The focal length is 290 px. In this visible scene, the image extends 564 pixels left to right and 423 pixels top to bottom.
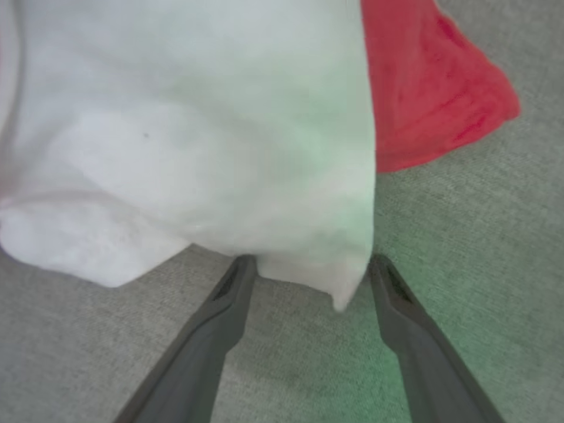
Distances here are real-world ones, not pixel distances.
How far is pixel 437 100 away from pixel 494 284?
7.1 cm

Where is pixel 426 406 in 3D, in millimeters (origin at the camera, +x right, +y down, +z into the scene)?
(31, 43, 61)

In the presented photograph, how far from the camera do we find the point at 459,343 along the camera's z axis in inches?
4.06

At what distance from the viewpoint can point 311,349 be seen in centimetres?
10.4

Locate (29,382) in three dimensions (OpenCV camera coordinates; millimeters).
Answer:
(-91, 62, 108)

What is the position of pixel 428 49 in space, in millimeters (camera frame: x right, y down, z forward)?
(45, -51, 86)

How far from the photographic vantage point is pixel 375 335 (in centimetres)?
10.3

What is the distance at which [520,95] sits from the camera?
0.339 ft

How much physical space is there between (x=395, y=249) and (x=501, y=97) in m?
0.06

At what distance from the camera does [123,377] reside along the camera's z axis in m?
0.11

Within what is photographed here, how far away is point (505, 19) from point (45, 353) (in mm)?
213

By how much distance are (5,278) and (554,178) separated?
0.21 metres

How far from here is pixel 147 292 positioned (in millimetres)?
105

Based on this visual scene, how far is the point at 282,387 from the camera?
0.10 meters

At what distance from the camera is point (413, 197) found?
0.10 metres

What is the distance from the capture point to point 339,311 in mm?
102

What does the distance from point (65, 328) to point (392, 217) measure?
0.12 meters

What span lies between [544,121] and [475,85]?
1.66 inches
